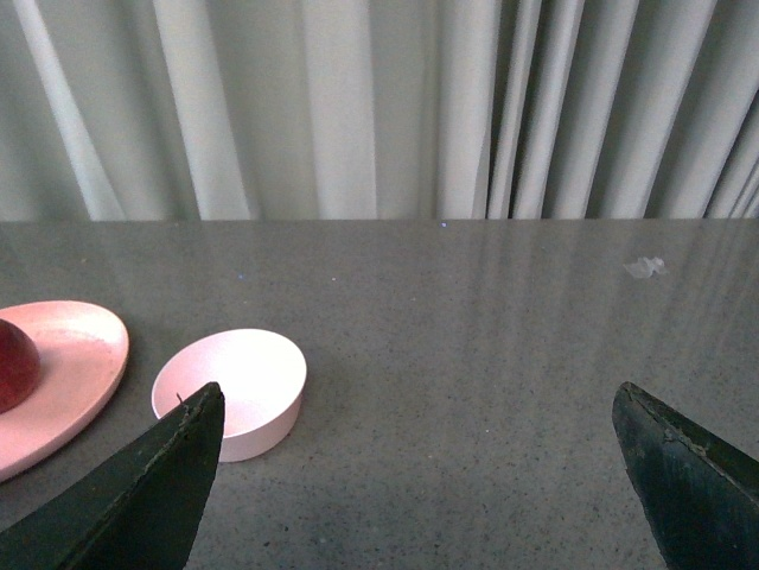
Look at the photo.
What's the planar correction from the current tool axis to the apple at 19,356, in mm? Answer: 320 mm to the left, then 182 mm down
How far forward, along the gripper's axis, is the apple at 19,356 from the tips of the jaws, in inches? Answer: Approx. 9.6 in
